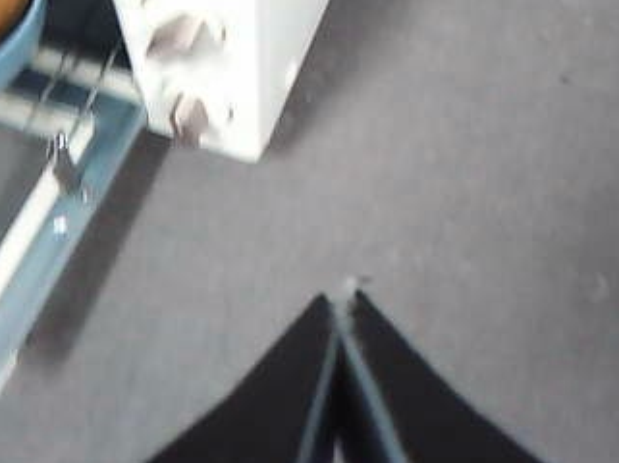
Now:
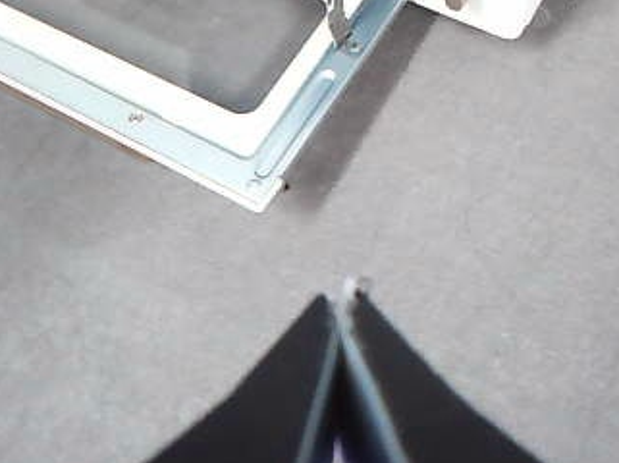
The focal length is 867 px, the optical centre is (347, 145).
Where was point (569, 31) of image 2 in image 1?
[311, 136]
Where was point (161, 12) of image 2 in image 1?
out of view
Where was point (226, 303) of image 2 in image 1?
out of view
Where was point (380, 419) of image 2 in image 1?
on the gripper
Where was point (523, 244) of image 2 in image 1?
hidden
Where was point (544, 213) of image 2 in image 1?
hidden
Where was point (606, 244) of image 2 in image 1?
hidden
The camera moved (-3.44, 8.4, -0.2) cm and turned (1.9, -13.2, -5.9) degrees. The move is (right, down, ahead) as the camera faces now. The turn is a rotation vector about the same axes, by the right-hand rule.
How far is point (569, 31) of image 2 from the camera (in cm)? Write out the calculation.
Same point in image 1: (311, 136)
Lens distortion: small
Without the rotation = (311, 136) rotated by (-1.9, 13.2, 5.9) degrees = (512, 172)
Parallax in y = 172 - 31 = 141 px
Pixels from centre = 172 - 145 = 27 px
Depth = (focal length · move down - pixels from centre · move ahead) / parallax = (867 · 8.4 - 27 · (-0.2)) / 141 = (7282.8 - (-5.4)) / 141 = 7288.2 / 141 = 51.7 cm
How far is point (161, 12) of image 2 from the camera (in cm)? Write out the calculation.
Same point in image 1: out of view, so can't triangulate
Depth ≈ 54.8 cm
